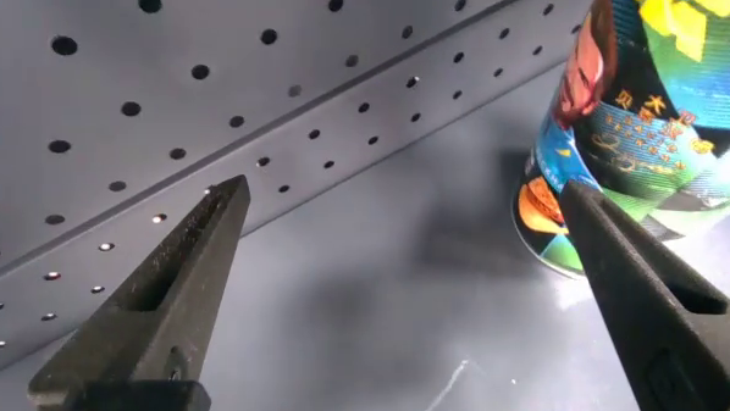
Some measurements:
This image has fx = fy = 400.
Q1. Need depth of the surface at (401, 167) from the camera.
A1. 0.200 m

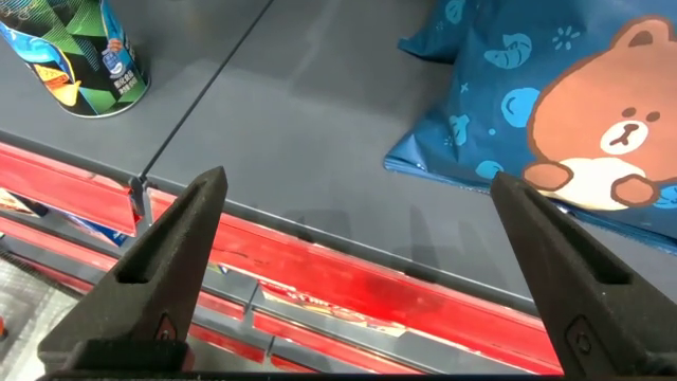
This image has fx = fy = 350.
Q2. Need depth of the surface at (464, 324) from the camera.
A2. 0.210 m

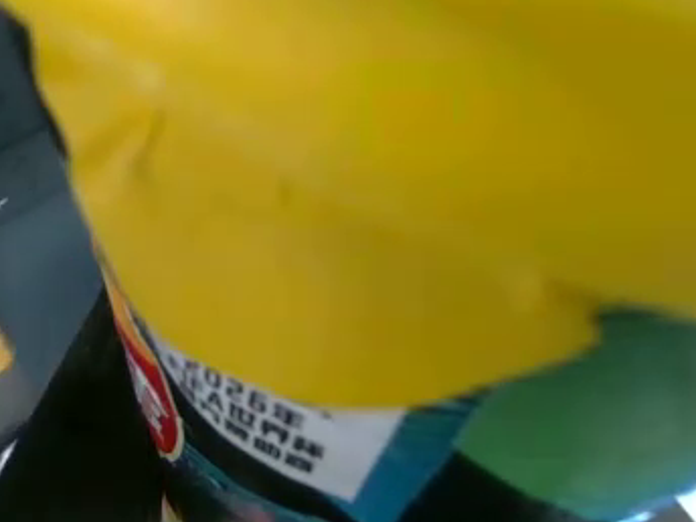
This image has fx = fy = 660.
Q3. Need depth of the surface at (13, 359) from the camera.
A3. 0.364 m

